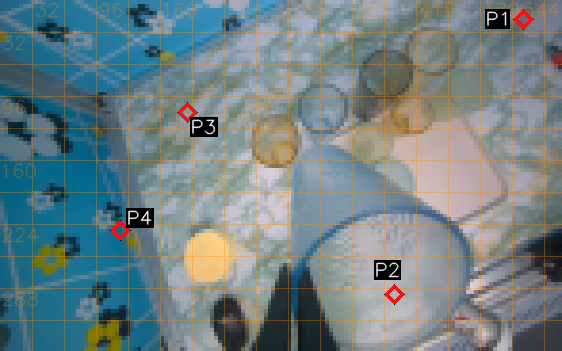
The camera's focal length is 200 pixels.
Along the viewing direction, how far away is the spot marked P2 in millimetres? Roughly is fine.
112 mm
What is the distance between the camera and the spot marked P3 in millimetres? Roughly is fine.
503 mm
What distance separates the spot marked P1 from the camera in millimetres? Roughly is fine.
463 mm
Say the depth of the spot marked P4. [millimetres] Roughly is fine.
491 mm
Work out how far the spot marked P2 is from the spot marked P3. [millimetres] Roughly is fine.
545 mm
